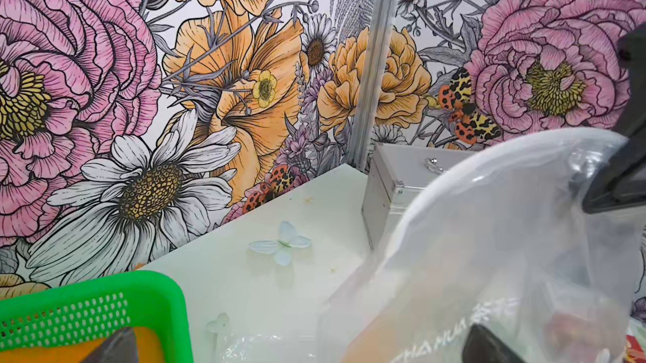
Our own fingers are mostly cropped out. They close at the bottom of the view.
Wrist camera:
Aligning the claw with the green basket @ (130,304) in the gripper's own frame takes 219 millimeters left and 259 millimeters down.
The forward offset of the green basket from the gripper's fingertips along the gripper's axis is 237 millimeters.
